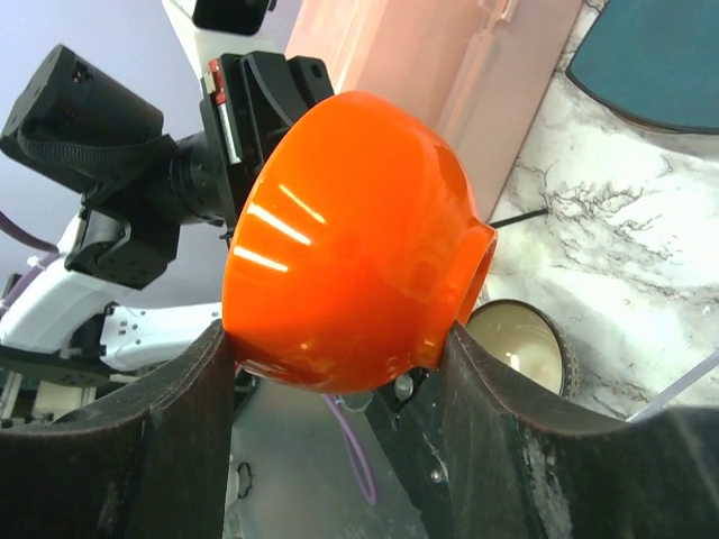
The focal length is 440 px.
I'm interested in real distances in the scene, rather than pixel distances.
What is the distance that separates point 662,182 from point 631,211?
0.03 metres

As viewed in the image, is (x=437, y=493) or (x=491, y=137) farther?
(x=491, y=137)

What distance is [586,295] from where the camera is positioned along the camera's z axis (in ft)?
1.19

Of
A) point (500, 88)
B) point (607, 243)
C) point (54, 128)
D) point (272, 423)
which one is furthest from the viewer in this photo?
point (500, 88)

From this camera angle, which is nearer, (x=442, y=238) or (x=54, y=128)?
(x=442, y=238)

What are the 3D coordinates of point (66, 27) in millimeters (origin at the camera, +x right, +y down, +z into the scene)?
(-357, -296, 527)

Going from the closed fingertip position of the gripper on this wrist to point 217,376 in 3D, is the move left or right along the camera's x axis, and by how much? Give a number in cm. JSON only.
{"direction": "left", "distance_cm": 2.5}

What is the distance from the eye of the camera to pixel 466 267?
12.9 centimetres

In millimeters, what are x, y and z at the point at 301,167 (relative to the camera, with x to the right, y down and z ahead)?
(-16, -28, 119)

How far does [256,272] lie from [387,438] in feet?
1.45

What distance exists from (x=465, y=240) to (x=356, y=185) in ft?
0.12

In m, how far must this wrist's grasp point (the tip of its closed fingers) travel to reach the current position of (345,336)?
0.03

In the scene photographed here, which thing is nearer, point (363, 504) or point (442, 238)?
point (442, 238)

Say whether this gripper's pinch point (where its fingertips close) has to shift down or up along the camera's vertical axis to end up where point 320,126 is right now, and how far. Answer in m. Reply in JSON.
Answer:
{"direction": "up", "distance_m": 0.061}

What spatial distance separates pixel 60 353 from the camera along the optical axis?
444 mm

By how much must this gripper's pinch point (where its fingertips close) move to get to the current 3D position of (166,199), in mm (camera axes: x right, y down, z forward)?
(-120, -66, 134)

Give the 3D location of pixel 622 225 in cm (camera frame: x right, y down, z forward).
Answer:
(20.9, -3.8, 35.2)

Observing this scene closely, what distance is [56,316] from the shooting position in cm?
38.9

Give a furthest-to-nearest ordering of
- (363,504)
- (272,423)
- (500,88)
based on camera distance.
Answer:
(363,504)
(500,88)
(272,423)

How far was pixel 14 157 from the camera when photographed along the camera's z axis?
254 mm

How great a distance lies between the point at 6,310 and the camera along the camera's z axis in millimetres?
398

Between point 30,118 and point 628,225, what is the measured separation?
1.329 feet

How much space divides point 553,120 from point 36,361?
0.56m

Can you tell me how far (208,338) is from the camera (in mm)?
121

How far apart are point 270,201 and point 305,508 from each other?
61.6 centimetres

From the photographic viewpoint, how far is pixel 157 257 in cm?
31.2

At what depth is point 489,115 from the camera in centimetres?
40.6
